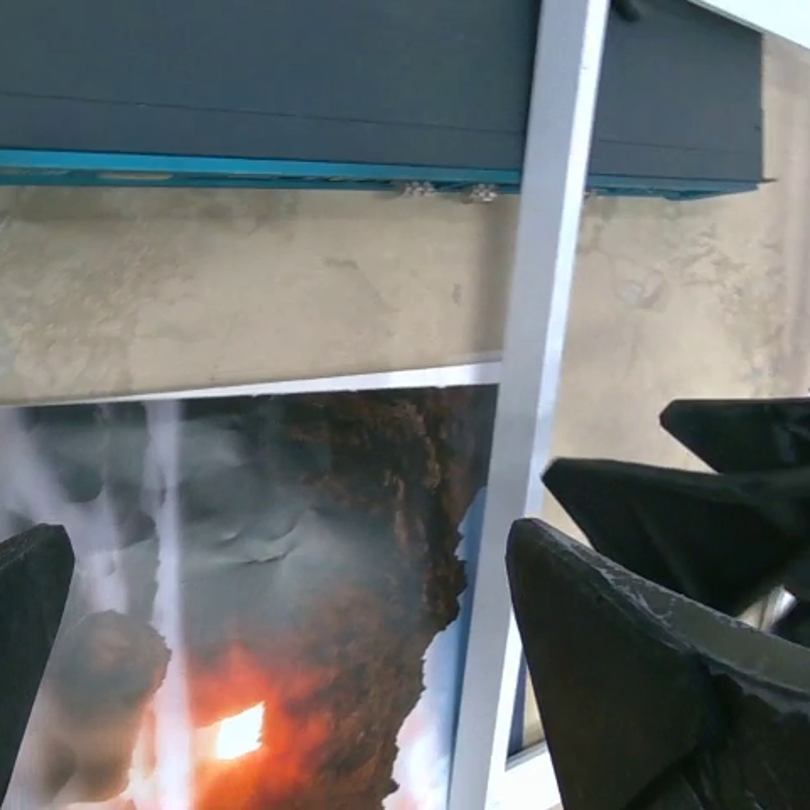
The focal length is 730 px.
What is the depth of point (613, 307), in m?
0.430
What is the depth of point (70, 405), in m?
0.263
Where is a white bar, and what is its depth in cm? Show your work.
Position in the image: (522, 388)
Endpoints: (498, 400), (555, 408)
Apparent span = sqrt((555 - 498)^2 + (408 - 400)^2) = 58 px
Real span: about 2.6 cm
Distance from the camera = focal length * real span / apparent span = 730 * 2.6 / 58 = 32.7 cm
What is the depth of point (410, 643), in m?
0.363
